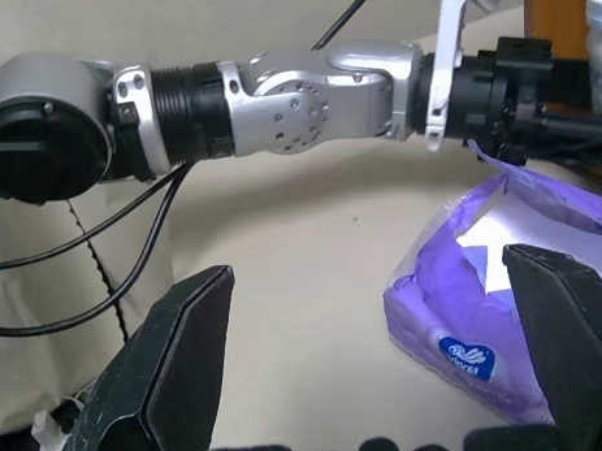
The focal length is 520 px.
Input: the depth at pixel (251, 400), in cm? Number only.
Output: 21.7
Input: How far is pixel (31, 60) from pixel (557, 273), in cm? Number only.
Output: 26.0
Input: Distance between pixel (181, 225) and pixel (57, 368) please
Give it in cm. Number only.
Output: 89.8
